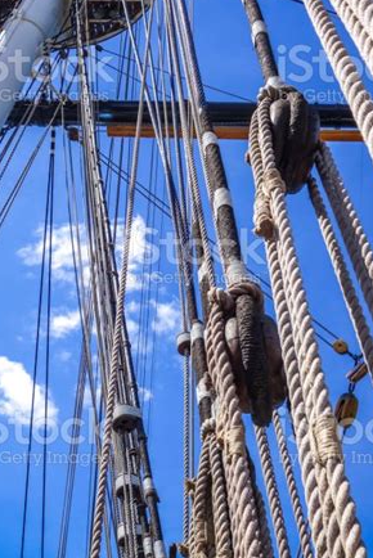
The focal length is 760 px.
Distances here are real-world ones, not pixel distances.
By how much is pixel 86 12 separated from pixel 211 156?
213 inches

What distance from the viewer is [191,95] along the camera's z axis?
124 inches

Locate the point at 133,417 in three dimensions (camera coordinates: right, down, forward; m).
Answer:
(-0.36, 0.93, 5.16)

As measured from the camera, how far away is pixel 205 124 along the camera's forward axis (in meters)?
2.96

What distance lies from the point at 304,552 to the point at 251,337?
679 mm

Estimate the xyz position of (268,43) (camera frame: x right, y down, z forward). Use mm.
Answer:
(312, -901, 2872)

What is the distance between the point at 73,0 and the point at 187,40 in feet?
13.8

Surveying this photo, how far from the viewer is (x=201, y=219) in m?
3.02

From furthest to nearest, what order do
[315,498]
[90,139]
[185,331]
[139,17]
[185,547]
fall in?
[139,17]
[90,139]
[185,331]
[185,547]
[315,498]

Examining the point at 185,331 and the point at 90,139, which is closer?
the point at 185,331

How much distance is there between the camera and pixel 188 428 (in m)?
3.82

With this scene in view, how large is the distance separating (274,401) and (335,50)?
3.19ft

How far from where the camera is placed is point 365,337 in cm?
182

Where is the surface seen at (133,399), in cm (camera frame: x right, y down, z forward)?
(-37, 84, 537)

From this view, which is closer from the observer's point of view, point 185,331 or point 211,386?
point 211,386

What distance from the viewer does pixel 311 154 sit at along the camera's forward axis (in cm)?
238

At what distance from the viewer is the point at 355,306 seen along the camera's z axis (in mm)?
1944

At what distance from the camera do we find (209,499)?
7.41ft

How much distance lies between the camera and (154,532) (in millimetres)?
5248

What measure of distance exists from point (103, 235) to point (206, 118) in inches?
93.0

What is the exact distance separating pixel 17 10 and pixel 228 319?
15.6 feet

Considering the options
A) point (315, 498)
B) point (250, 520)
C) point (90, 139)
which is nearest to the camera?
point (315, 498)

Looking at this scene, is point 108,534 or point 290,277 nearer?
point 290,277
